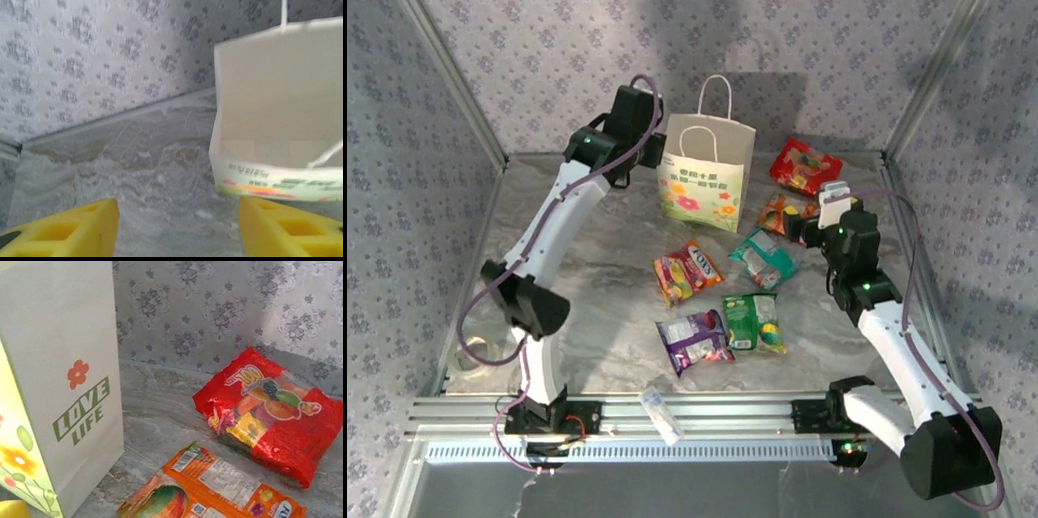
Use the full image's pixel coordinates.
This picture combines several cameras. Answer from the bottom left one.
i need the depth for the red packet @ (271,411)
Give it in meters. A rough figure will do.
0.41 meters.
Am I right that the orange packet @ (213,515) is closer to the camera than the bag @ (12,332), or not?
No.
depth from camera for the spot at (173,297)
Give it in meters. A rough figure will do.
0.52 meters.
How far from the camera would you say the spot at (24,269) is? Give it in meters. A rough figure will do.
0.21 meters.
What depth would a depth sensor at the camera report for the spot at (31,508)? Give it in meters. A rough figure will do.
0.38 meters.
Say which is more distant from the camera: the spot at (34,447) or the spot at (280,283).
The spot at (280,283).
